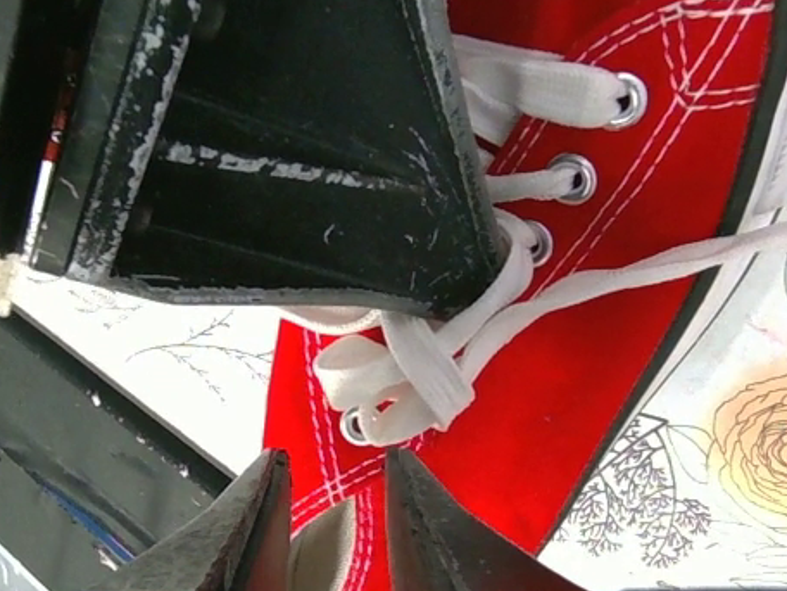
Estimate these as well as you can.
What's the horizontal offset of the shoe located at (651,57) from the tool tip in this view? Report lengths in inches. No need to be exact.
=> right by 2
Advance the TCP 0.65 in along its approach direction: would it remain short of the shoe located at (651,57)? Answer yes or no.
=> yes
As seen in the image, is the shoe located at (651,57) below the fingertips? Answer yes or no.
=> no
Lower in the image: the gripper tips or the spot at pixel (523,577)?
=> the spot at pixel (523,577)
